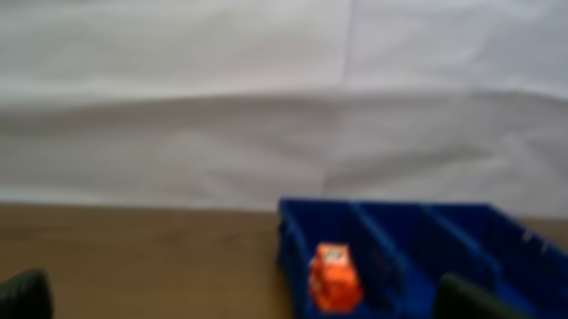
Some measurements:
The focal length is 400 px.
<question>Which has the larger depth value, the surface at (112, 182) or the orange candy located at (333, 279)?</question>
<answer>the surface at (112, 182)</answer>
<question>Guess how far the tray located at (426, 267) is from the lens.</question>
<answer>about 539 millimetres</answer>
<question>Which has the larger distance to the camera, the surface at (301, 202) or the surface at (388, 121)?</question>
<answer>the surface at (388, 121)</answer>
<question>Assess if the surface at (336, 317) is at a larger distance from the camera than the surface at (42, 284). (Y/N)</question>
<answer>Y</answer>
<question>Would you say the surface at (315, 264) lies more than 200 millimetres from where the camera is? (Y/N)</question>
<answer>Y</answer>
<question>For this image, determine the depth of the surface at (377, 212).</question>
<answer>about 557 millimetres</answer>
